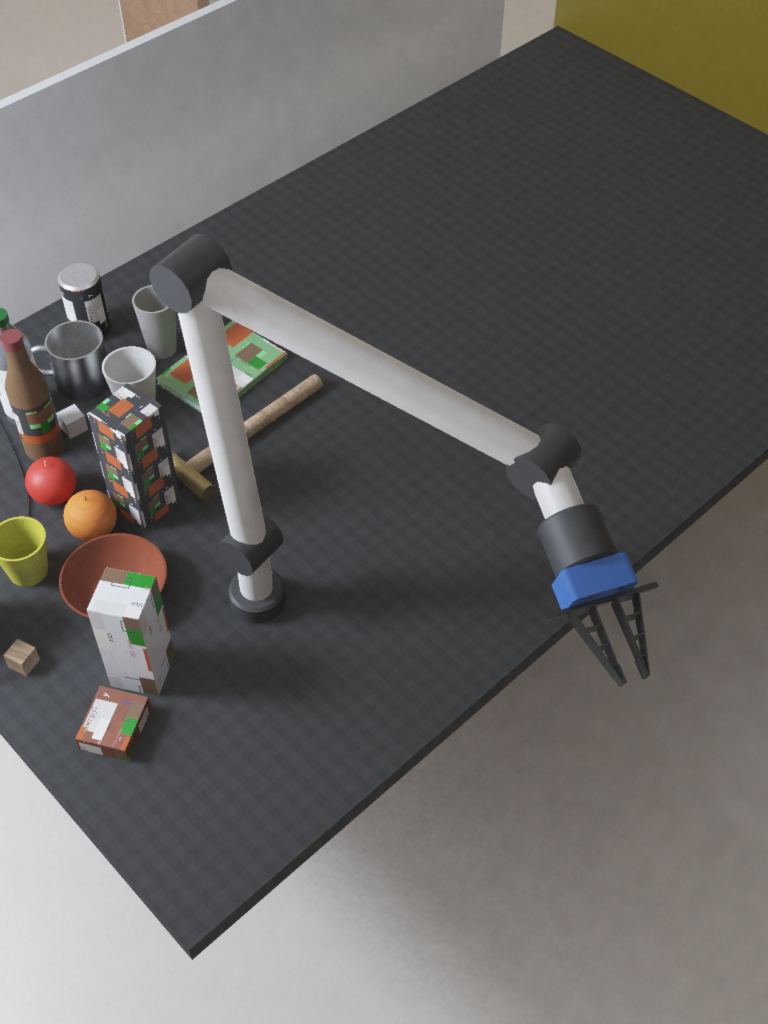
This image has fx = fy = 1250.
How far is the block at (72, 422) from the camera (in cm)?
189.7
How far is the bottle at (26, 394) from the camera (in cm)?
175.6
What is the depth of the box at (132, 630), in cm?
158.0
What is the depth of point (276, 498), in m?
1.862
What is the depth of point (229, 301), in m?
1.300
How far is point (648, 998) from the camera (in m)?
2.013
